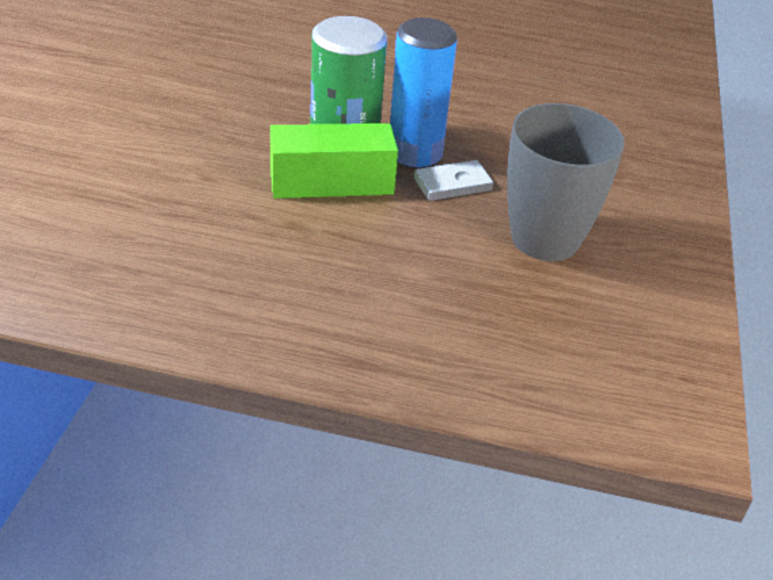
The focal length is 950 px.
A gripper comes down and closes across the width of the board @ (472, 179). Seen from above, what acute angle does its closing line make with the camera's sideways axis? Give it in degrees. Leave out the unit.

67

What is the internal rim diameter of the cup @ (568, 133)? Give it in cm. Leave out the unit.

8.8

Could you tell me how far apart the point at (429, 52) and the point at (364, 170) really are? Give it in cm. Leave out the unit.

11.8

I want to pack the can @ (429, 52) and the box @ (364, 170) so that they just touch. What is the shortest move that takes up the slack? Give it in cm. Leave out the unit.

0.9

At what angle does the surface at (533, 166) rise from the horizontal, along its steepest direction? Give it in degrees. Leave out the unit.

89

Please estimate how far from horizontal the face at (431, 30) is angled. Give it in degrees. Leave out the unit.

0

